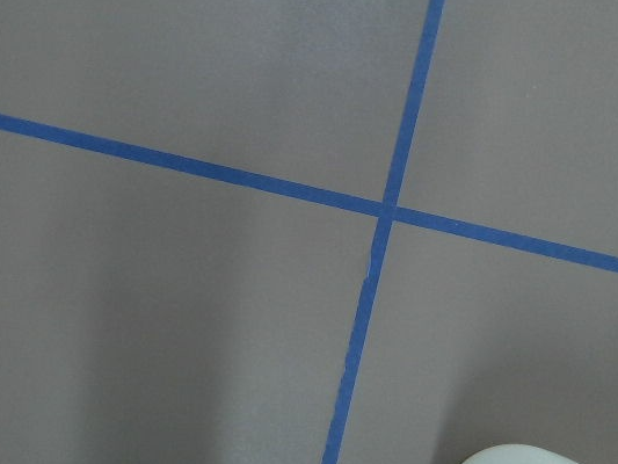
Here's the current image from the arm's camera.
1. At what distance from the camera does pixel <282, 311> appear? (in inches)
Depth: 14.0 inches.
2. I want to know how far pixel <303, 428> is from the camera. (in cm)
It's 35.5 centimetres away.
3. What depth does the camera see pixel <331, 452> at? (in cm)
The camera is 35.6 centimetres from pixel <331, 452>.
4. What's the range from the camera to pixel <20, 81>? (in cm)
About 34.6 centimetres.
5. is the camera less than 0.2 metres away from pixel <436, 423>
no
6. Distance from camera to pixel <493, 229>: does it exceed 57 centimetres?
no
